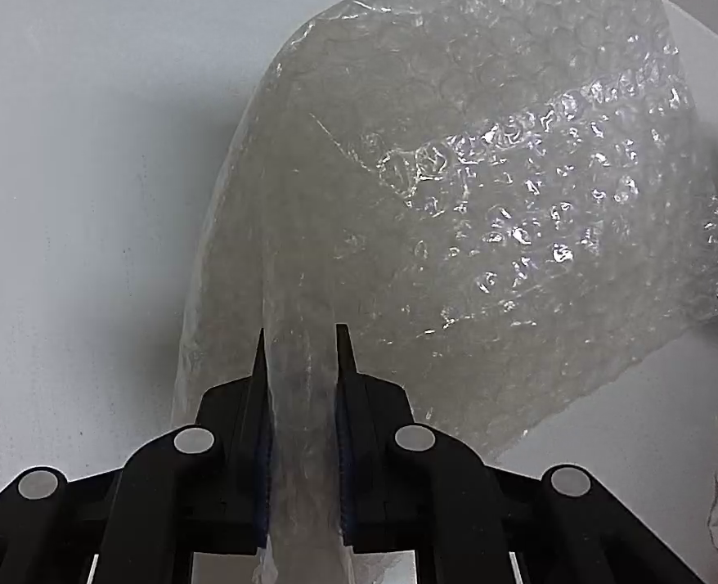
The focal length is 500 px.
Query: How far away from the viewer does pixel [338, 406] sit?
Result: ~3.7 in
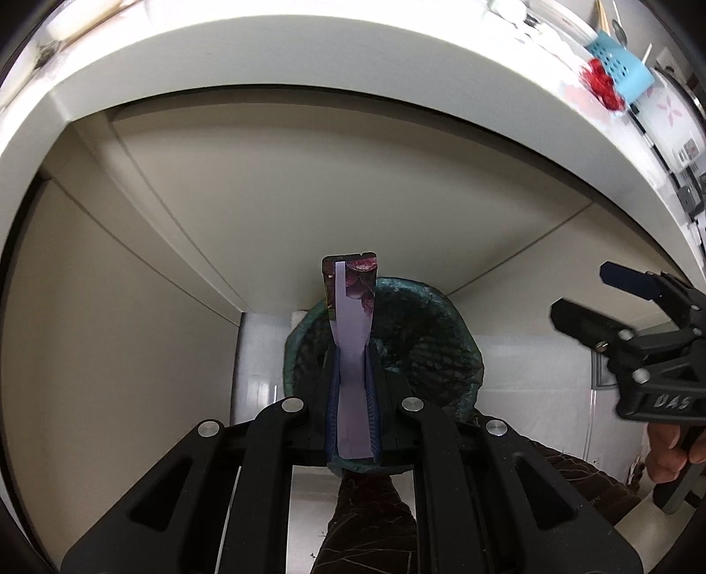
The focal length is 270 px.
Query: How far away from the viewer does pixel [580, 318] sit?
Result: ~4.2 in
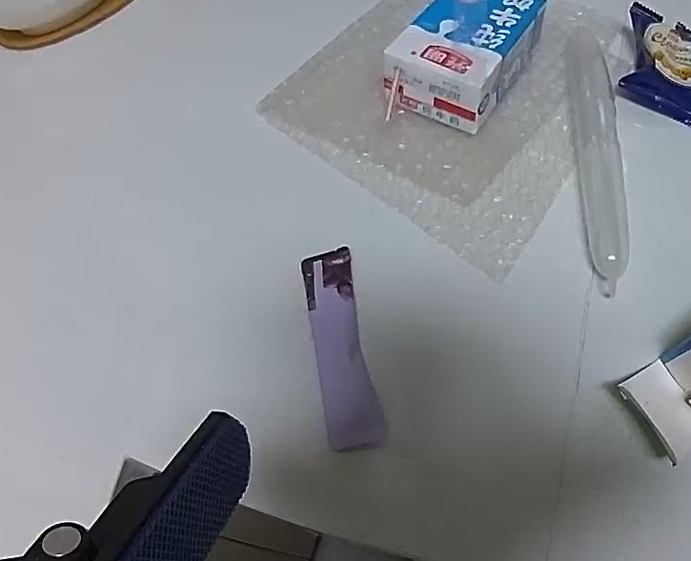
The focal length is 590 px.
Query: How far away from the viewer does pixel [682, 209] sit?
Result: ~12.2 in
